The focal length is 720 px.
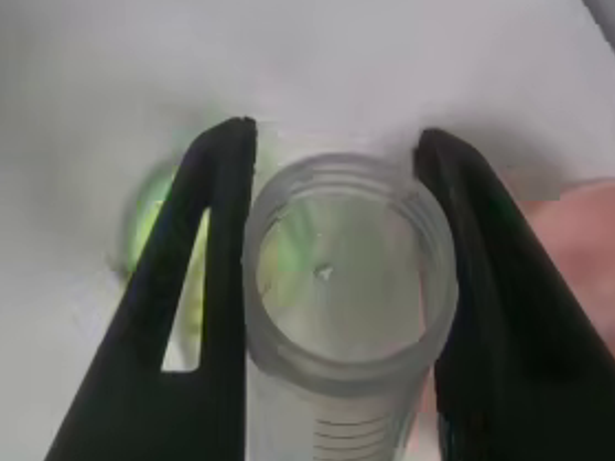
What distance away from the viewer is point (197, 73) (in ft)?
0.923

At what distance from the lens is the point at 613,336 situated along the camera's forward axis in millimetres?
351

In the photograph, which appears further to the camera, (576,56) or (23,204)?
(576,56)

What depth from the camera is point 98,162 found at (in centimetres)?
27.2

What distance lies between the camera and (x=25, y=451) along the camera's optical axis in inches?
11.05

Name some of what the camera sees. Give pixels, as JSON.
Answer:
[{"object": "clear empty-looking test tube", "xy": [333, 307]}]

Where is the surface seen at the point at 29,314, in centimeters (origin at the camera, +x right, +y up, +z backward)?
(-10.7, -3.2, -27.2)

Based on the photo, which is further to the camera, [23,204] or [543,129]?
[543,129]

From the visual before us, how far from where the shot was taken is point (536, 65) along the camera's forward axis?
345 mm

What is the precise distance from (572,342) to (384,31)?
0.810 feet

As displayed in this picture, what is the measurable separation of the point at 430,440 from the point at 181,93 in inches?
8.10

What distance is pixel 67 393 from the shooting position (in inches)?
11.15

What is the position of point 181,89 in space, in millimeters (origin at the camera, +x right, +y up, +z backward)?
(-50, 56, -280)

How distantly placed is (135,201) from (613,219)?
207 millimetres

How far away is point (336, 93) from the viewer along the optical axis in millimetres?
306

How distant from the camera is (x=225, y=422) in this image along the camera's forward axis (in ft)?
0.243

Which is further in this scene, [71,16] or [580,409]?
[71,16]
